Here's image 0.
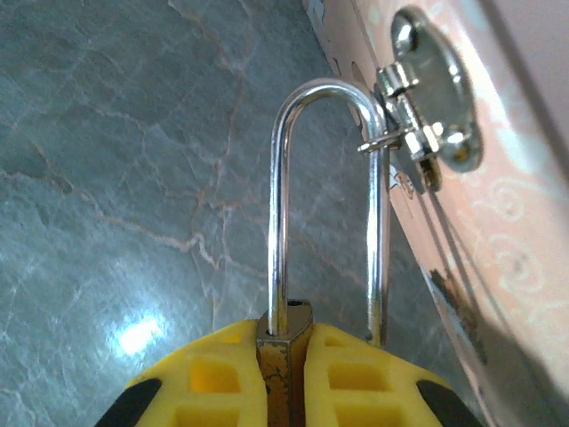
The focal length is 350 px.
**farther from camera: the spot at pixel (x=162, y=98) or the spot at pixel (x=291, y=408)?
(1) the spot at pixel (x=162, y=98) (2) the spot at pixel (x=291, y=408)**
1

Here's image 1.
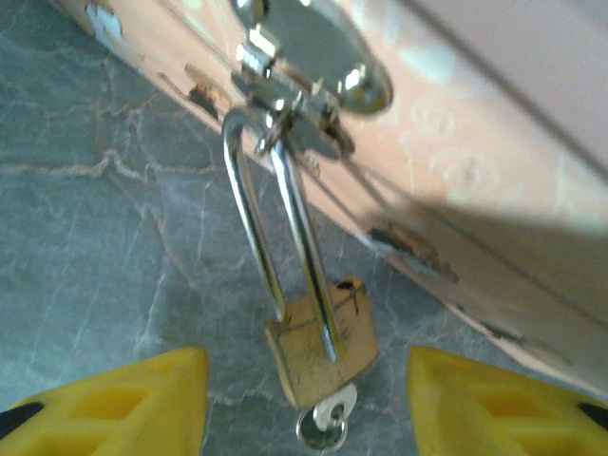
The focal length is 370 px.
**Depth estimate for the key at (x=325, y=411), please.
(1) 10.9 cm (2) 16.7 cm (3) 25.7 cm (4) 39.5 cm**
1

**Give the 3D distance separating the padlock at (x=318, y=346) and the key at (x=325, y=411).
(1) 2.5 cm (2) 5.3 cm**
1

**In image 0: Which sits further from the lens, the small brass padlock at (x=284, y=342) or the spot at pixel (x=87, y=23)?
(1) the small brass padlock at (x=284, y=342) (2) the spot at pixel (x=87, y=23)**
2

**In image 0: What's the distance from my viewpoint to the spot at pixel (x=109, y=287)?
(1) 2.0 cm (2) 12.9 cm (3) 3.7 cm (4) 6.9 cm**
2

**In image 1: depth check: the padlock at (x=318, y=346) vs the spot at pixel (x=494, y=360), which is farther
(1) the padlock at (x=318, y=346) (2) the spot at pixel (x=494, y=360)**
2

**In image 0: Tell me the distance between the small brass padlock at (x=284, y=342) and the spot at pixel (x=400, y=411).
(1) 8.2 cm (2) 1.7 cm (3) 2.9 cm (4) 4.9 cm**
3

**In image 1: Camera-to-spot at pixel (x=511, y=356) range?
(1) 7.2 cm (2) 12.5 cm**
2

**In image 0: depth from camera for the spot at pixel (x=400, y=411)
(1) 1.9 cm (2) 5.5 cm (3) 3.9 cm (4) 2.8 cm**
2

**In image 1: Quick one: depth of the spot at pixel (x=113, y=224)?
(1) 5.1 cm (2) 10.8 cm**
2

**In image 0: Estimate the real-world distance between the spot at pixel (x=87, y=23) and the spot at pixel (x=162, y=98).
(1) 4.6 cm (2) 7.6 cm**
1

